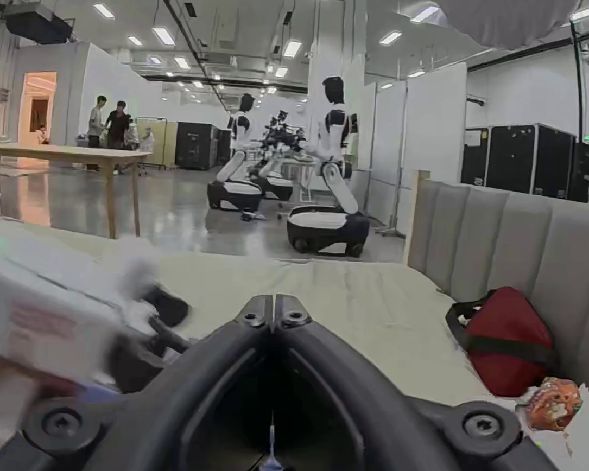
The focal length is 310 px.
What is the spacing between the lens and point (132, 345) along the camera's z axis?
0.604 feet

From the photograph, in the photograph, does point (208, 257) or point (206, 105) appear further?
point (206, 105)

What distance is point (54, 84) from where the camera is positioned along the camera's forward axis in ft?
16.415

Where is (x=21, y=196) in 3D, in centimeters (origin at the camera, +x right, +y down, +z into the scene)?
(-377.0, -32.1, 313.6)

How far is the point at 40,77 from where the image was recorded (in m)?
4.913

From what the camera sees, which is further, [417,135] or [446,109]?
[417,135]

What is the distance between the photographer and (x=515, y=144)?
3.181 metres

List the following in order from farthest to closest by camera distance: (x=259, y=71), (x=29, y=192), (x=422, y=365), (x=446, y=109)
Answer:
(x=259, y=71) → (x=29, y=192) → (x=446, y=109) → (x=422, y=365)

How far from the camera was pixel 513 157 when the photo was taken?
325.0 centimetres

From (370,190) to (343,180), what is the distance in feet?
5.457

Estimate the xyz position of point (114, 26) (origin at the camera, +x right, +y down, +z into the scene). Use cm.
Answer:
(-463.4, -510.7, 560.9)

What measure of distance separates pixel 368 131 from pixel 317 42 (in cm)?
263.4

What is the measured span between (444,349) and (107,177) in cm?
198.7

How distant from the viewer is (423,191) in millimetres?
1077

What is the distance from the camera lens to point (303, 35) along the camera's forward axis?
20.308 feet

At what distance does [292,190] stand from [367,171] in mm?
1343

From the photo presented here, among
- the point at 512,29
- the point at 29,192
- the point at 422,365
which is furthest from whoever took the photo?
the point at 29,192

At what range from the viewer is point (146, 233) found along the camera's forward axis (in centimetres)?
270.8

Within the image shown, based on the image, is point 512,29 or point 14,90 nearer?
point 512,29

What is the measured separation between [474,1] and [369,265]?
1.117 meters

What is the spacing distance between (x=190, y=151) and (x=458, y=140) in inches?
257.09

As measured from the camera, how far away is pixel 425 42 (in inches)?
258.64

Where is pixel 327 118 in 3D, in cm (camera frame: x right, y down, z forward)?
(27.7, -95.1, 237.8)
